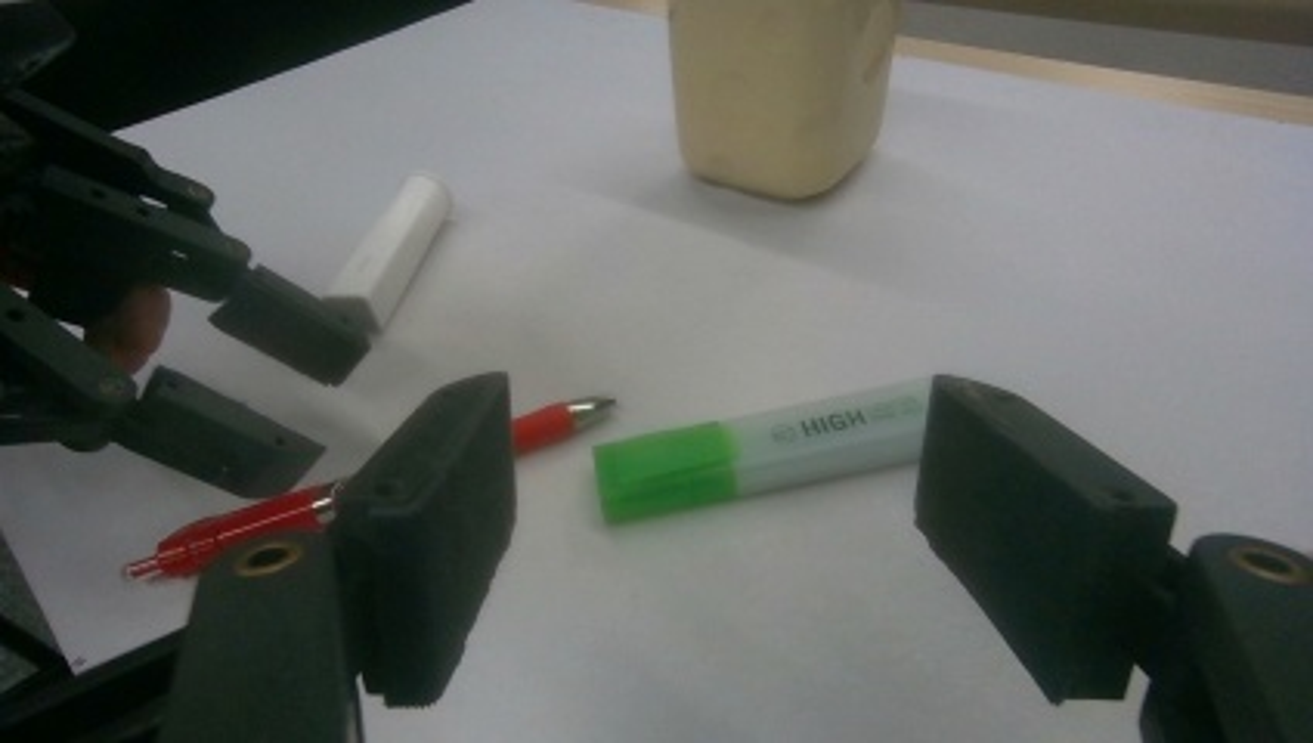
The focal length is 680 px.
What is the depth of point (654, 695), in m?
0.16
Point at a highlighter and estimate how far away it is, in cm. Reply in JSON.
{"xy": [723, 459], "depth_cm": 19.3}
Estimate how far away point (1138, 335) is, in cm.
23.6
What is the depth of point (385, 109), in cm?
44.4
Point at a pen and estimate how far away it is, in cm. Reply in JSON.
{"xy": [298, 509], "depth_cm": 20.1}
